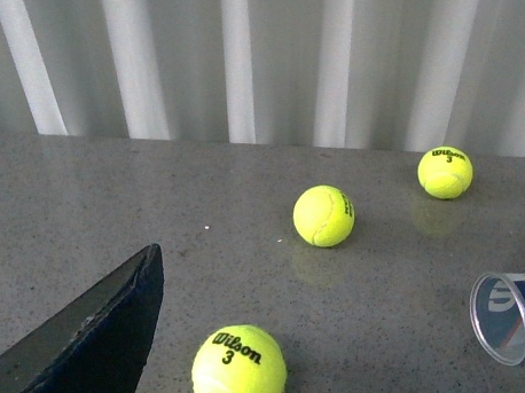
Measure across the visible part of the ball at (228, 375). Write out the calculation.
Real span ≈ 6.7 cm
Edge pixels: (192, 375), (285, 375)
Span in the image = 285 - 192 = 93 px
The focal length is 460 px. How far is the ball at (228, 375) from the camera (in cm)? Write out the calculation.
Depth = focal length * real span / span in the image = 460 * 6.7 / 93 = 33.1 cm
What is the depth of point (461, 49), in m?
0.620
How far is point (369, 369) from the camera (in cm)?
38.0
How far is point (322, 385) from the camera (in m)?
0.365
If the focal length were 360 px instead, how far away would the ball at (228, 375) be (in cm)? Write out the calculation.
Depth = focal length * real span / span in the image = 360 * 6.7 / 93 = 25.9 cm
